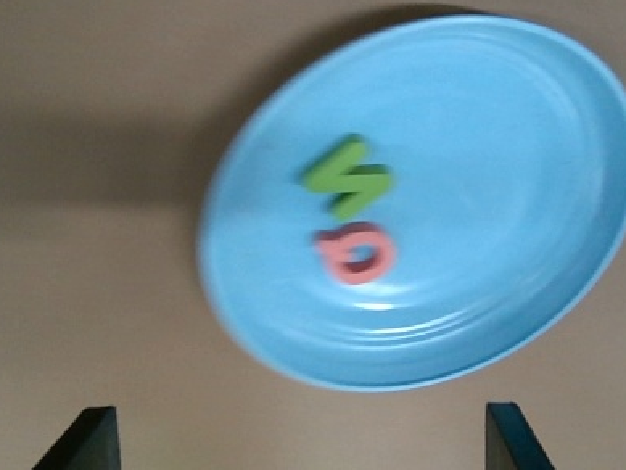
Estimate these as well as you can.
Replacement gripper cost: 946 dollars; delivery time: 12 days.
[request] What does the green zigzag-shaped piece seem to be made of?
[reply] Foam or plastic
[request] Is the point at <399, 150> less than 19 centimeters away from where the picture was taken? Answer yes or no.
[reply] No
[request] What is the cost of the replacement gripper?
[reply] The replacement gripper costs 946 dollars.
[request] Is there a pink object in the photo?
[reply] Yes, there is.
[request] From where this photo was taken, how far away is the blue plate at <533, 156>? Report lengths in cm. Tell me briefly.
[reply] Somewhere near 28.2 centimeters.
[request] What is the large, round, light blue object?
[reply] It is a plate.
